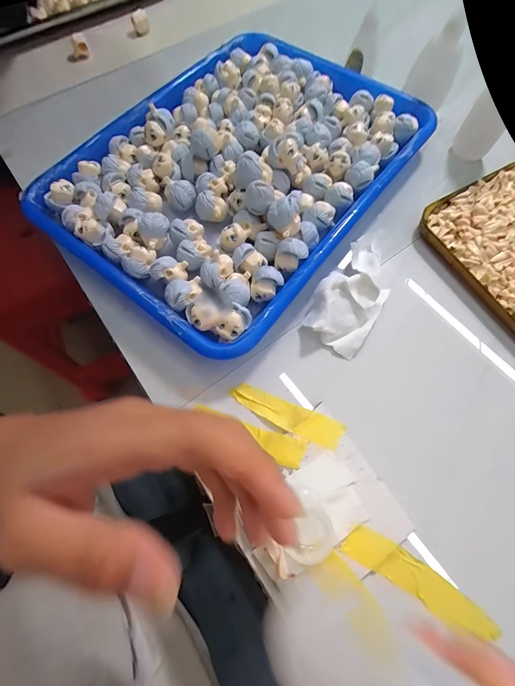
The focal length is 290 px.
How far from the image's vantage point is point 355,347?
0.738ft

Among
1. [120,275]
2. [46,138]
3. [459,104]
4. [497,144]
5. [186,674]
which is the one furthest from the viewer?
[46,138]

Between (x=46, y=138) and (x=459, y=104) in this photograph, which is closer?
(x=459, y=104)

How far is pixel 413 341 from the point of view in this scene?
23.8 centimetres

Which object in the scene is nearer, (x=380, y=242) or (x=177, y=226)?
(x=177, y=226)

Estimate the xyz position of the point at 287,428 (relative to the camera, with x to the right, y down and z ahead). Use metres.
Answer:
(0.021, 0.060, 0.207)

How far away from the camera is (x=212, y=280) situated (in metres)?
0.223

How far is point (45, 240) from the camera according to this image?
762 mm

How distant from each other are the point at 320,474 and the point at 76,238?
259 millimetres

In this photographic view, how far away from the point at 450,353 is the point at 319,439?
0.130 metres

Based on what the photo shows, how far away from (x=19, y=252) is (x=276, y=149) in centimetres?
87.2

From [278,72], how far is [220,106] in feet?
0.261

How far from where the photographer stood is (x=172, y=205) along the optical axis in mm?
262

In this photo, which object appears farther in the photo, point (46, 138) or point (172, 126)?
point (46, 138)

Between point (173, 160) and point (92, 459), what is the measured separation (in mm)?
268

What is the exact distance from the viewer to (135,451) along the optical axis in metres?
0.099

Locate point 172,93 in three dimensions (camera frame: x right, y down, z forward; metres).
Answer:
(-0.087, -0.255, 0.300)

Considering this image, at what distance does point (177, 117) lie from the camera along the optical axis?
11.45 inches

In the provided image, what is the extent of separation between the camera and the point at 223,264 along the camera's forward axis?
0.221m

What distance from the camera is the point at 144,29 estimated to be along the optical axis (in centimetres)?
39.1

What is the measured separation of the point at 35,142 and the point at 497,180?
60.5 centimetres

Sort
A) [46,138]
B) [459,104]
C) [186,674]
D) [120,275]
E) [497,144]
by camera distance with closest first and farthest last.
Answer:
[120,275] → [186,674] → [497,144] → [459,104] → [46,138]

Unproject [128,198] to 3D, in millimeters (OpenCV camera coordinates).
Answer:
(-113, -127, 259)
